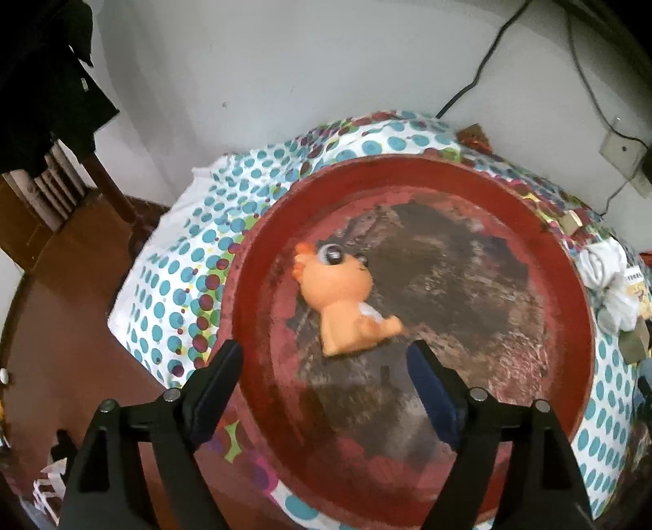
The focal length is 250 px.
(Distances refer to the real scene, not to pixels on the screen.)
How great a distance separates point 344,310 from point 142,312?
1.182 ft

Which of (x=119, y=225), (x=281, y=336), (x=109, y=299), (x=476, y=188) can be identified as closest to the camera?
(x=281, y=336)

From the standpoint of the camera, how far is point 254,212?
1.208 feet

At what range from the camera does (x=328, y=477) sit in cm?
12.8

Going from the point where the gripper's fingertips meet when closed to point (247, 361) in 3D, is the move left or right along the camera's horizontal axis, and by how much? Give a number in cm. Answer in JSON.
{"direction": "left", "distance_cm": 5.3}

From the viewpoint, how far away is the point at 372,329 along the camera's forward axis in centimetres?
14.0

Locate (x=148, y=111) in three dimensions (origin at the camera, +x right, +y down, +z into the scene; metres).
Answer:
(-0.551, -0.516, 0.508)

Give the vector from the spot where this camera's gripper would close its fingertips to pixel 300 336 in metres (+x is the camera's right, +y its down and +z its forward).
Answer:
(-0.018, 0.010, 0.054)

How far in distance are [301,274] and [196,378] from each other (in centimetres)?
10.0

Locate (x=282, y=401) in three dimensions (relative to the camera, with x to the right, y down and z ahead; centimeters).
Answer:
(-3.0, 8.8, 16.0)

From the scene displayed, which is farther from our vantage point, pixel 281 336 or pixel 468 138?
pixel 468 138

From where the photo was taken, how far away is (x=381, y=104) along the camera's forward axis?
0.34m

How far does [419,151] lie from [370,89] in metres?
0.17

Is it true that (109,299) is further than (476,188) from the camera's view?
Yes

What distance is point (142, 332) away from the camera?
0.31 metres

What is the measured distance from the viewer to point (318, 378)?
0.17 m

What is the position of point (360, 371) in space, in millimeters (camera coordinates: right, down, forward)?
(25, 68, 171)

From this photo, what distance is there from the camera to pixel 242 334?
6.40 inches

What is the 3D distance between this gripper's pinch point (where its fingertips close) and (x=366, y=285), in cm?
4.8

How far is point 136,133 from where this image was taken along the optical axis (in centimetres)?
61.2

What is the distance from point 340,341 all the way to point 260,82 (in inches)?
19.80

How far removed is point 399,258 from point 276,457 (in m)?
0.18

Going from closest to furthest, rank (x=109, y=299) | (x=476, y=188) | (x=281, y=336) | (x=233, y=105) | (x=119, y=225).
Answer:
(x=281, y=336) → (x=476, y=188) → (x=233, y=105) → (x=109, y=299) → (x=119, y=225)

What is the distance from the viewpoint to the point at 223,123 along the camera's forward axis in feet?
1.63

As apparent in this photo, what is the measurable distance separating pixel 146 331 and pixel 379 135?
43.7 cm

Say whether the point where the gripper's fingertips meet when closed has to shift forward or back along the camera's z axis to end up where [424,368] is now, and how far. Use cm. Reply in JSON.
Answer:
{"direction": "back", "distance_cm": 4.1}

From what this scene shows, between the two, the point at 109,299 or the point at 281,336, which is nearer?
the point at 281,336
